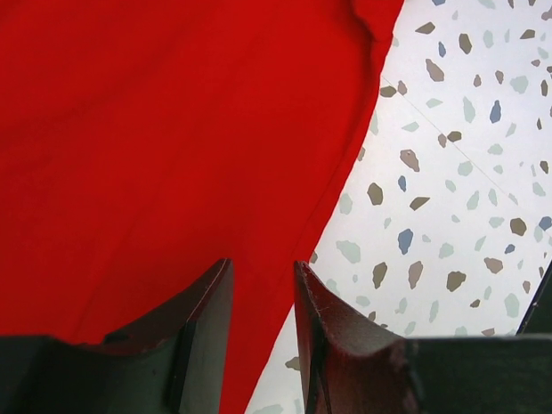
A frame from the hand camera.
### Which has the larger depth value, the surface at (135, 343) or the red cloth at (170, 127)?
A: the surface at (135, 343)
B: the red cloth at (170, 127)
B

### how far away is the surface at (235, 324) from the camera in this shot
A: 8.5 in
B: 27.3 in
C: 15.2 in
A

### Checking: how far is the surface at (180, 314) from my camera right now?
A: 3.4 in
B: 2.2 in
A

### Given the surface at (420, 255) and the surface at (144, 34), return the one farther from the camera.
A: the surface at (420, 255)
B: the surface at (144, 34)
A

### How far is the surface at (180, 314) away from the red cloth at (170, 127)?
A: 2.8 in
B: 5.5 in
B

### Please identify which of the surface at (315, 335) and the surface at (434, 174) is nearest the camera.
A: the surface at (434, 174)
B: the surface at (315, 335)
B

### distance from the surface at (144, 34) to the surface at (235, 324)?
A: 7.0 in
B: 4.6 in
A

